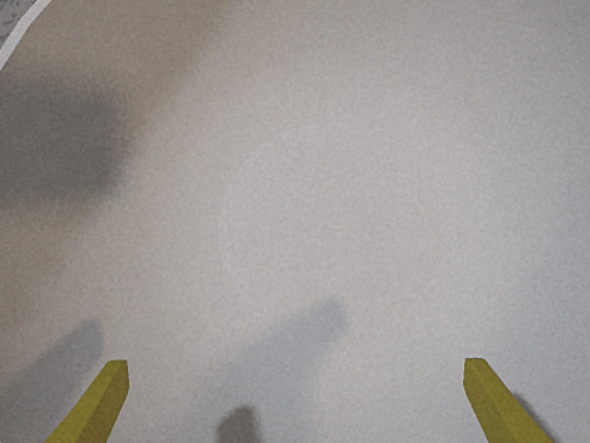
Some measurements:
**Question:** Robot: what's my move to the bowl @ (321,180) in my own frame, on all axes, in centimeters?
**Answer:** right by 0.8 cm, up by 2.2 cm, forward by 6.5 cm

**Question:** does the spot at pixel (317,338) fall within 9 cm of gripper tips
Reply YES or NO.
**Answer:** YES

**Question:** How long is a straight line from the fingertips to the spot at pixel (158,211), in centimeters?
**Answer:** 7.1 cm

